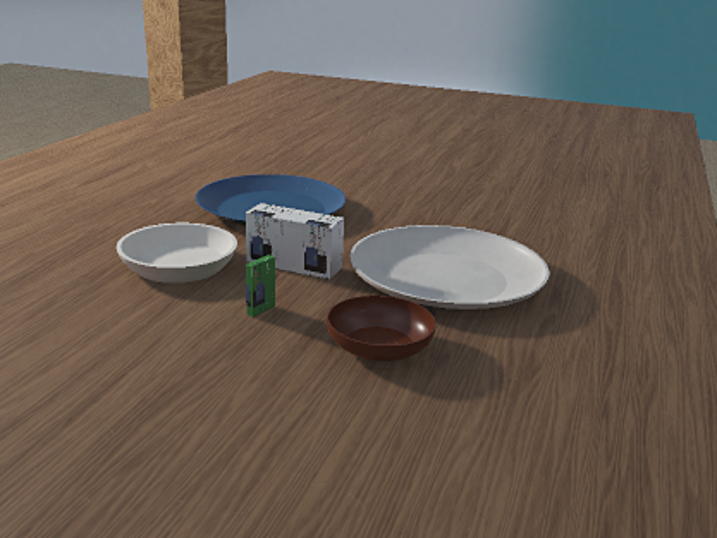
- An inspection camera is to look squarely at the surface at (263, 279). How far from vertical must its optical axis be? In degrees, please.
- 90°
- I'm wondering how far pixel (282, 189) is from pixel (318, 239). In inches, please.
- 11.2 in
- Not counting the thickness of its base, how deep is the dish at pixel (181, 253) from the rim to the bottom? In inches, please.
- 0.8 in
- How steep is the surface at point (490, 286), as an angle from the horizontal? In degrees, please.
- 0°
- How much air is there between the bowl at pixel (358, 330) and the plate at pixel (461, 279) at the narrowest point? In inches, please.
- 0.8 in
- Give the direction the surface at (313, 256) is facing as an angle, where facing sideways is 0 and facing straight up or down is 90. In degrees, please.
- 0°
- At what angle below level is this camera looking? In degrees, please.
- 24°
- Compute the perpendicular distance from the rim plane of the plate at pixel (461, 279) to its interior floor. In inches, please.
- 0.8 in
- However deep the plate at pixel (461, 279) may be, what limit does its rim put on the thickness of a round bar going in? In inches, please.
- 7.9 in
